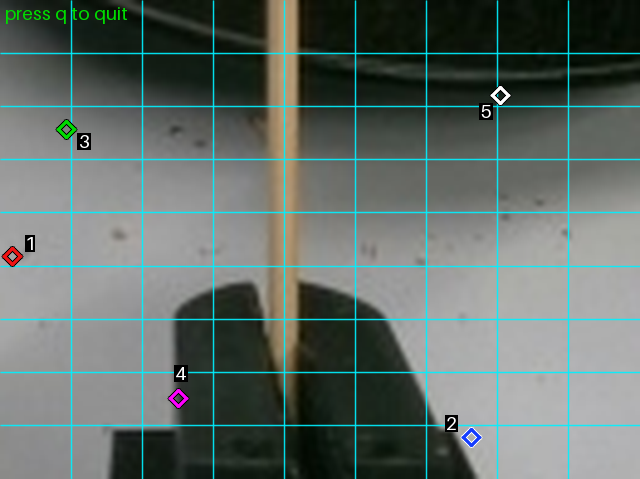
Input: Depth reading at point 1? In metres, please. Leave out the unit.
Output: 0.147
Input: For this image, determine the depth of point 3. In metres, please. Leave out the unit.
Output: 0.162
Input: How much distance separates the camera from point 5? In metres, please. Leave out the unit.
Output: 0.184
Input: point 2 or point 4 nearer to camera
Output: point 4
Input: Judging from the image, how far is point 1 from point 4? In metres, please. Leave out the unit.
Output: 0.071
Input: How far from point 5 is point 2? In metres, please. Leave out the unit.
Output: 0.064
